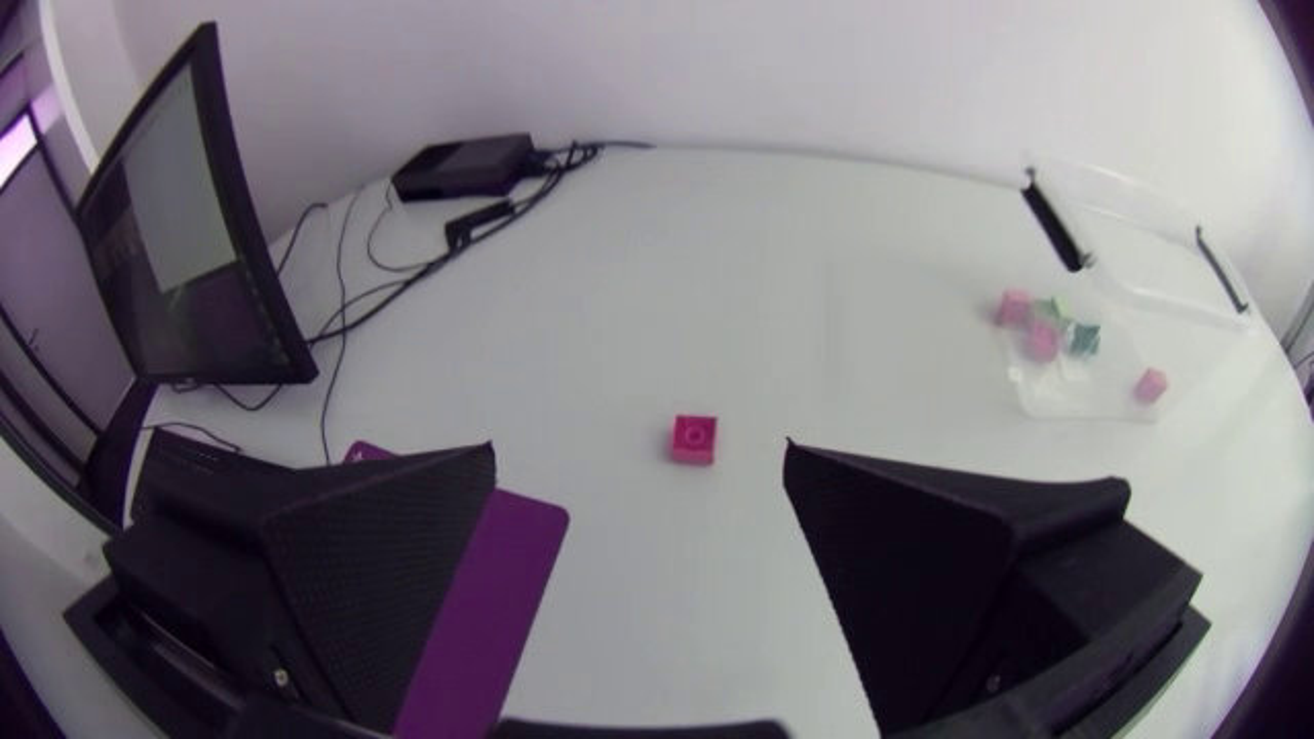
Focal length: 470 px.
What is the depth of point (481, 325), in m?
0.483
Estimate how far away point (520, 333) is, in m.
0.465
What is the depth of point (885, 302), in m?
0.416
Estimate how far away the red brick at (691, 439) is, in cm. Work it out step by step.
Physical span ≈ 3.9 cm
Edge pixels: (689, 465), (694, 414)
Span in the image = sqrt((694 - 689)^2 + (465 - 414)^2) = 51 px
Depth = focal length * physical span / span in the image = 470 * 3.9 / 51 = 35.9 cm
